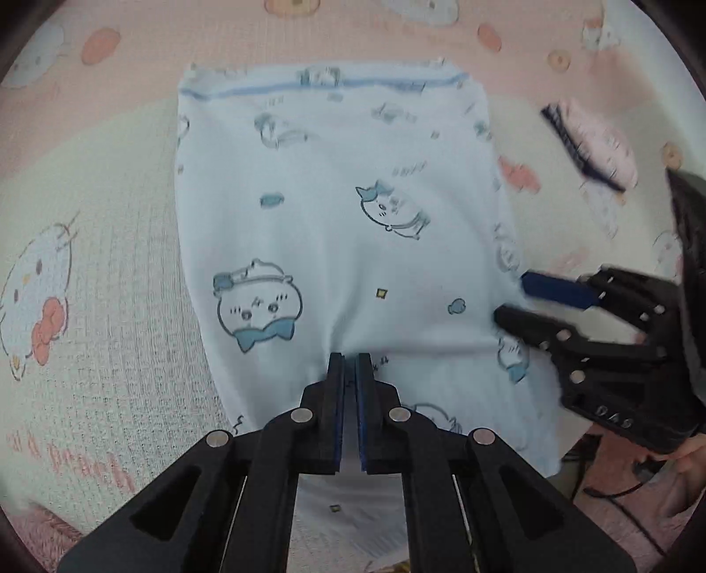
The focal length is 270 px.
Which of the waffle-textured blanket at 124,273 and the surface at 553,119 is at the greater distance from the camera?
surface at 553,119

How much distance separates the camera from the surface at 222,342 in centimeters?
12.4

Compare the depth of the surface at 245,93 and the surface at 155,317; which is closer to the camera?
surface at 155,317

